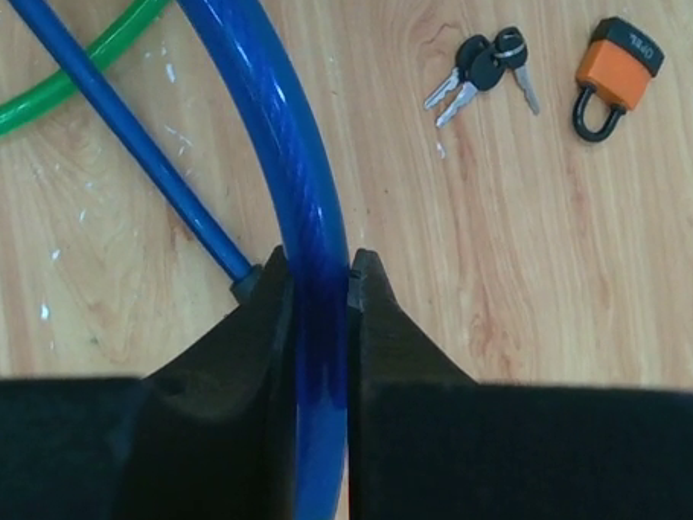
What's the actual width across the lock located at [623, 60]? My estimate is 4.3 centimeters.
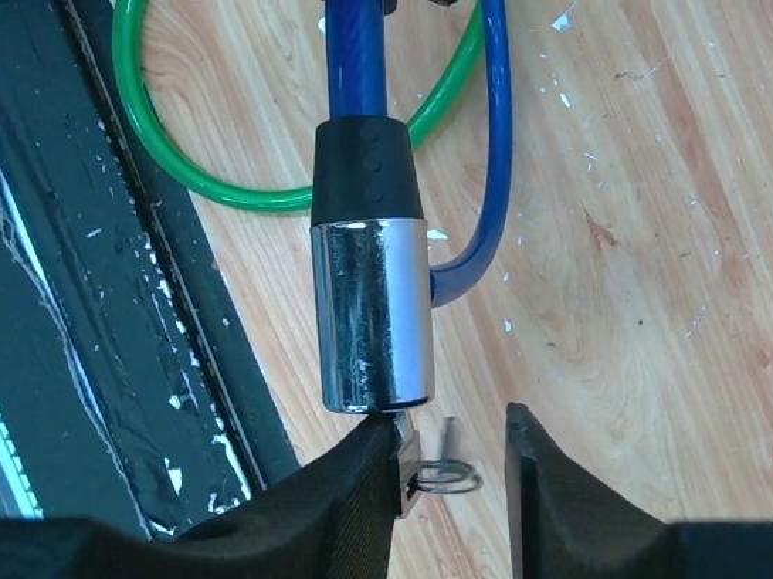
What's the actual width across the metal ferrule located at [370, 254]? My estimate is 2.3 centimeters.
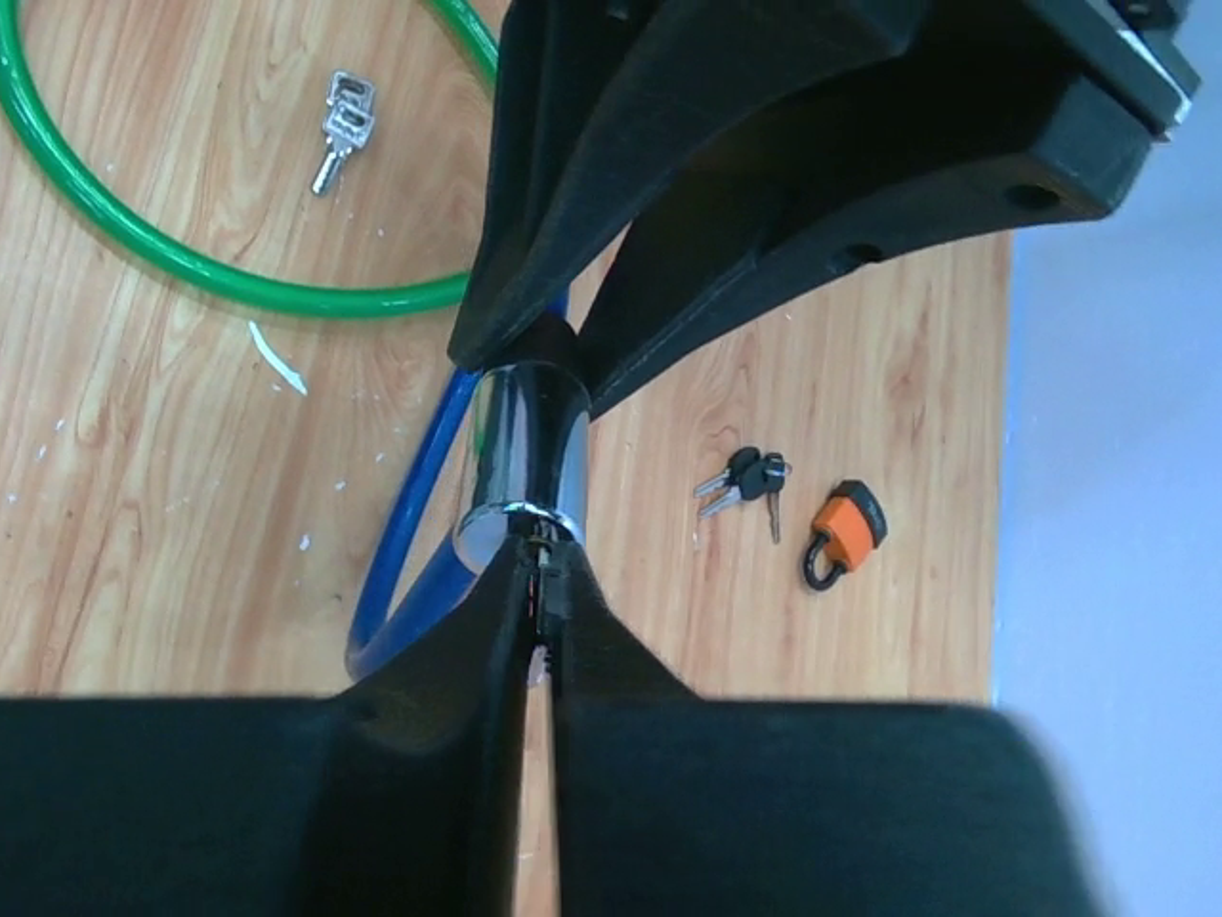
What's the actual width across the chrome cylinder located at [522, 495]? My estimate is 2.4 centimeters.
